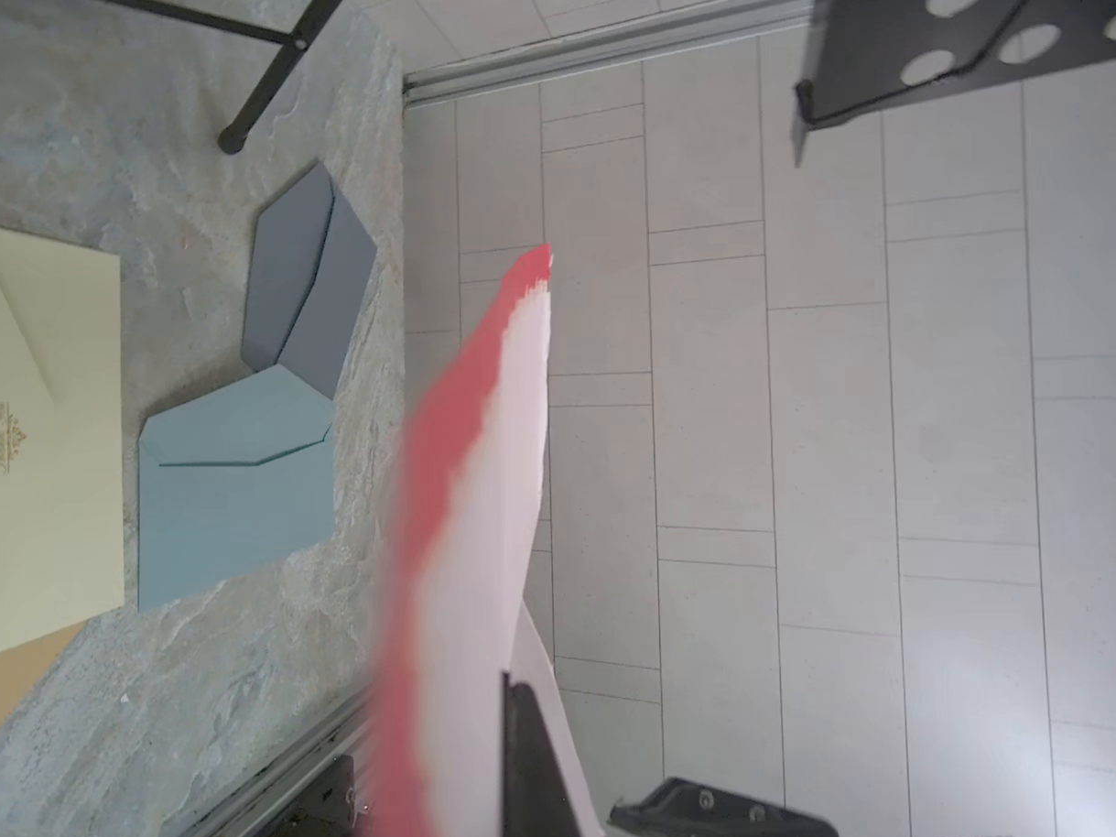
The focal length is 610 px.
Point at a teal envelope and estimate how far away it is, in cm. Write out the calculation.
Pixel: (232, 453)
Edge pixels: (194, 399), (260, 566)
Apparent size = √((260 - 194)² + (566 - 399)²) = 180 px
True size ≈ 15.2 cm
Depth = focal length × true size / apparent size = 610 × 15.2 / 180 = 51.5 cm
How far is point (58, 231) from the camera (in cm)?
37.8
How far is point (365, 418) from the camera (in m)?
0.69
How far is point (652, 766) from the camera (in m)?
0.74
